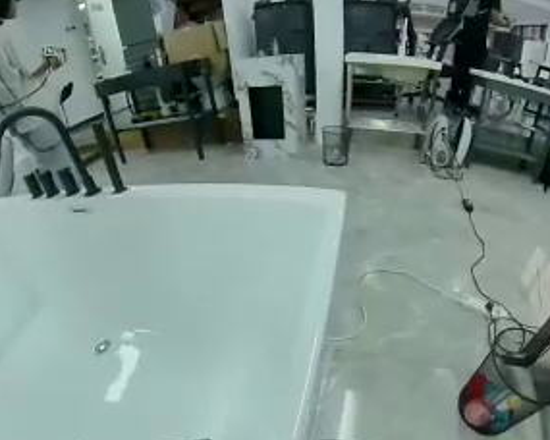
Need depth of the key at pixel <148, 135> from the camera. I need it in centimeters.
Not visible
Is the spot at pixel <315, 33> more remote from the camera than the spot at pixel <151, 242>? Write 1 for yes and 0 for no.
1
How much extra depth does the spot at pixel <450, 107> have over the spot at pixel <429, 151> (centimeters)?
40 cm
